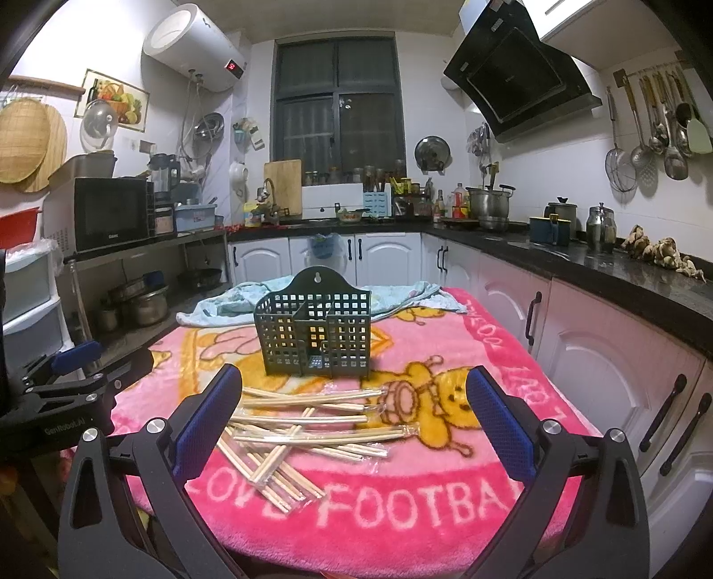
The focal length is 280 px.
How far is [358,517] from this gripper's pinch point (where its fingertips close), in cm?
17.1

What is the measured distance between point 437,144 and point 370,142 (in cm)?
56.6

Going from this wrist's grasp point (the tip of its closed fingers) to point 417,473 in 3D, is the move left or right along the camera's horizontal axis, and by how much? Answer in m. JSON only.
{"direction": "right", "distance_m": 0.063}

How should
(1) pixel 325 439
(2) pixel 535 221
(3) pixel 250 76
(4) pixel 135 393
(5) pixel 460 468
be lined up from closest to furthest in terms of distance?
(5) pixel 460 468
(1) pixel 325 439
(4) pixel 135 393
(2) pixel 535 221
(3) pixel 250 76

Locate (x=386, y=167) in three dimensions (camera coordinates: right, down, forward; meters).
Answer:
(0.264, -1.031, 2.084)

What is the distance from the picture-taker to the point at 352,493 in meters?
0.208

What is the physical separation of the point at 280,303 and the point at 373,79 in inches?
95.11

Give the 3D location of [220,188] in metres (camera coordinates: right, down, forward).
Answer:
(-1.007, -0.788, 1.790)

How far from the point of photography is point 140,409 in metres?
0.294

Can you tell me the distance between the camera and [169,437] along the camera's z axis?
0.203 feet

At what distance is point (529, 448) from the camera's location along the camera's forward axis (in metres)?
0.060

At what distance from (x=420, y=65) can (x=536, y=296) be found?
238.0 centimetres

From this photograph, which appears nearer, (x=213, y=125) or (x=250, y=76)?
(x=213, y=125)

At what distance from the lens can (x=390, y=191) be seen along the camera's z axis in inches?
81.06

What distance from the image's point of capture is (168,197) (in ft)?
3.449

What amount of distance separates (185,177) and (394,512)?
1.834 meters

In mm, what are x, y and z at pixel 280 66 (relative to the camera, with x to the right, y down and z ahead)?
(-703, -2163, 1877)

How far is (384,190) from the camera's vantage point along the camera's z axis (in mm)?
2065

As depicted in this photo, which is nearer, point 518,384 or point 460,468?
point 460,468

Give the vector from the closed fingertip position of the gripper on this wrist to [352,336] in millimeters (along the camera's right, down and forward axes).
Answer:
(-3, 27, 265)

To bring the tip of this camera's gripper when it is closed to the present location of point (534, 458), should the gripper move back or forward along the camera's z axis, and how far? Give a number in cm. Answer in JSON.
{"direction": "back", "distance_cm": 7.1}

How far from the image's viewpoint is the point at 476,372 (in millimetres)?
106

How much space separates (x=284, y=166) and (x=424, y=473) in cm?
223.4

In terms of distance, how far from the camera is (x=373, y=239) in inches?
64.35

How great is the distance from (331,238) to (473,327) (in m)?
1.172

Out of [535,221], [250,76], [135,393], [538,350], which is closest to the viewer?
[135,393]

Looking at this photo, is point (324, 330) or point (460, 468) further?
point (324, 330)
